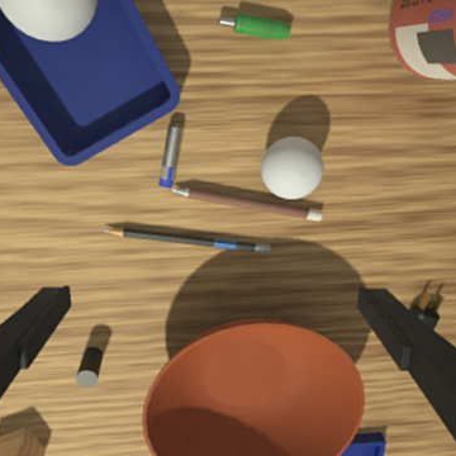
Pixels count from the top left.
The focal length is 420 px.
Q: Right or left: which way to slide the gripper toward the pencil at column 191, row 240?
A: It's left for the pencil at column 191, row 240.
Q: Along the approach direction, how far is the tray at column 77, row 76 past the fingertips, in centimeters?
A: About 15.6 centimeters along the axis.
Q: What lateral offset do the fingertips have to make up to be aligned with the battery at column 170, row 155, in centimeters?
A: Maybe 3.1 centimeters to the left.
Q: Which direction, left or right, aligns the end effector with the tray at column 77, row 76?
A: I'm going with left.
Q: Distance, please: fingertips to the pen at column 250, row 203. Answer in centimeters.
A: Roughly 17.1 centimeters.
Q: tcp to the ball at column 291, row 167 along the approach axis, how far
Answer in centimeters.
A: 13.5 centimeters along the approach axis.
